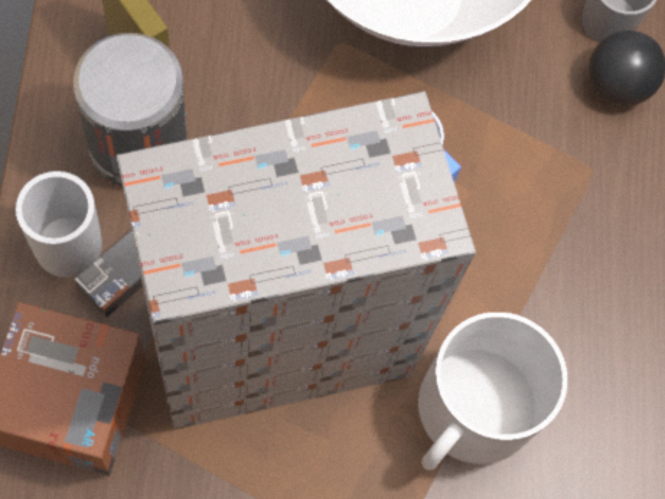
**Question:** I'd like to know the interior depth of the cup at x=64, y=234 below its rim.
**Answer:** 7.1 cm.

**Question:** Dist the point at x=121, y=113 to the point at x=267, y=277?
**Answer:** 23.9 cm.

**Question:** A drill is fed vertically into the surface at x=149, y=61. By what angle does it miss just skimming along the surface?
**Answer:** 90 deg.

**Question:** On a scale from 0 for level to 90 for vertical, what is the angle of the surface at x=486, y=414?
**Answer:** 0 deg.

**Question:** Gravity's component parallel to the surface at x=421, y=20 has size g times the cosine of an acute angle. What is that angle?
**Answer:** 90 deg.

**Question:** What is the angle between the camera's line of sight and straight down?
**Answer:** 21 deg.

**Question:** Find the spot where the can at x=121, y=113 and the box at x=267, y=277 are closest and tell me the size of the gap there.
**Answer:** 8.6 cm.

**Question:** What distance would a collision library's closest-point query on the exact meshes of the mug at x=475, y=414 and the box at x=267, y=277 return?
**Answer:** 0.9 cm.

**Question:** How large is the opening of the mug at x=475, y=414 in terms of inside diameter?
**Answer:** 7.9 cm.

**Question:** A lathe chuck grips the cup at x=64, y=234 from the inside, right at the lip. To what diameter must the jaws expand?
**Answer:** 4.6 cm.

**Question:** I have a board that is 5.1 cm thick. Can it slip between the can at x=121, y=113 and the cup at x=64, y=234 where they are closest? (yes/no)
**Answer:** No.

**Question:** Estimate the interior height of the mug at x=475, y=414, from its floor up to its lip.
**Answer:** 7.9 cm.

